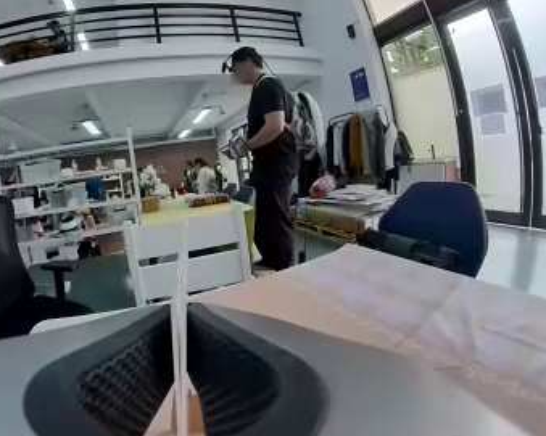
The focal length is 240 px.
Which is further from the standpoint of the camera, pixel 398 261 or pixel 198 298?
pixel 398 261

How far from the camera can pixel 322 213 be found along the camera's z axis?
3117mm

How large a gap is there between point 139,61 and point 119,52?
294mm

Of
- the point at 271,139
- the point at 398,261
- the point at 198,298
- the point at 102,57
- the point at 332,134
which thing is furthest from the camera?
the point at 332,134

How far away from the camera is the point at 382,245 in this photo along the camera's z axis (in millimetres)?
1019

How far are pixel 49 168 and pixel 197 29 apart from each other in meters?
3.111

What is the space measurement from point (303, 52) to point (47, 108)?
4758mm

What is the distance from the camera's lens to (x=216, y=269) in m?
0.733

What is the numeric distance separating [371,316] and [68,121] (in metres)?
6.207

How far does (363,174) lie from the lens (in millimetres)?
3433

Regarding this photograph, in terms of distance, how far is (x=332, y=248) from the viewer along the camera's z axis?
2826mm

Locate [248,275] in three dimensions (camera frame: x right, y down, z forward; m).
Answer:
(-0.071, 0.184, 0.779)

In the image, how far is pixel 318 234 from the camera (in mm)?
3230

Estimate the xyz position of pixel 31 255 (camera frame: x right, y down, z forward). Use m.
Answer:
(-3.673, 0.739, 2.589)

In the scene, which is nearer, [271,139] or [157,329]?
[157,329]

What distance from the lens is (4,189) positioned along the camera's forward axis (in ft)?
6.187

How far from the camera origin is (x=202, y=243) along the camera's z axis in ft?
2.280
